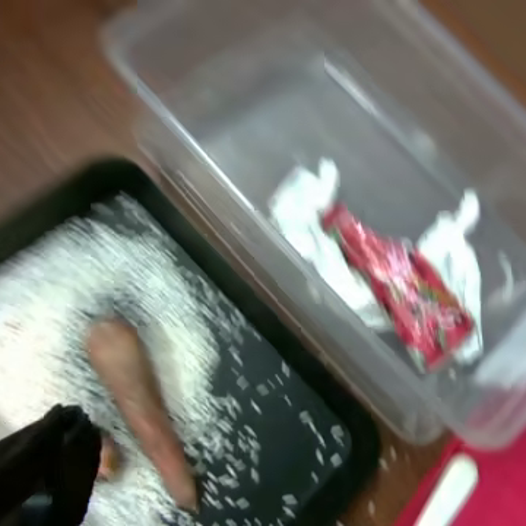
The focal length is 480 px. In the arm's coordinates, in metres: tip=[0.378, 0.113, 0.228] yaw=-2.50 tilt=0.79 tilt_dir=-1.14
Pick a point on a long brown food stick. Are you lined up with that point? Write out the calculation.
Long brown food stick: at (117, 357)
Going straight down, the gripper lands at: (249, 422)
Error right in the image ≈ -0.082 m
Error up in the image ≈ 0.037 m
Image right, in the arm's axes = (cos(yaw), sin(yaw)) = (cos(-2.50), sin(-2.50)) = (-0.801, -0.598)
Image up, in the arm's axes = (-sin(yaw), cos(yaw)) = (0.598, -0.801)
Move = error right × image right + error up × image up = -0.082 × (-0.801, -0.598) + 0.037 × (0.598, -0.801) = (0.088, 0.019) m
New position = tip + move = (0.378, 0.113) + (0.088, 0.019) = (0.466, 0.132) m
Distance to move = √(0.088² + 0.019²) = 0.090 m
Lined up (within 0.02 m)? 0.090 ≥ 0.02, so no
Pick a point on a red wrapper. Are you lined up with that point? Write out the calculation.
Red wrapper: at (433, 322)
Going straight down, the gripper lands at: (249, 422)
Error right in the image ≈ 0.123 m
Error up in the image ≈ 0.068 m
Image right, in the arm's axes = (cos(yaw), sin(yaw)) = (cos(-2.50), sin(-2.50)) = (-0.801, -0.598)
Image up, in the arm's axes = (-sin(yaw), cos(yaw)) = (0.598, -0.801)
Move = error right × image right + error up × image up = 0.123 × (-0.801, -0.598) + 0.068 × (0.598, -0.801) = (-0.058, -0.128) m
New position = tip + move = (0.378, 0.113) + (-0.058, -0.128) = (0.320, -0.015) m
Distance to move = √((-0.058)² + (-0.128)²) = 0.141 m
Lined up (within 0.02 m)? 0.141 ≥ 0.02, so no
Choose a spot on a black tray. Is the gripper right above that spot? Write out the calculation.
Black tray: at (111, 177)
Going straight down, the gripper lands at: (249, 422)
Error right in the image ≈ -0.106 m
Error up in the image ≈ 0.163 m
Image right, in the arm's axes = (cos(yaw), sin(yaw)) = (cos(-2.50), sin(-2.50)) = (-0.801, -0.598)
Image up, in the arm's axes = (-sin(yaw), cos(yaw)) = (0.598, -0.801)
Move = error right × image right + error up × image up = -0.106 × (-0.801, -0.598) + 0.163 × (0.598, -0.801) = (0.182, -0.067) m
New position = tip + move = (0.378, 0.113) + (0.182, -0.067) = (0.560, 0.046) m
Distance to move = √(0.182² + (-0.067)²) = 0.194 m
Lined up (within 0.02 m)? 0.194 ≥ 0.02, so no
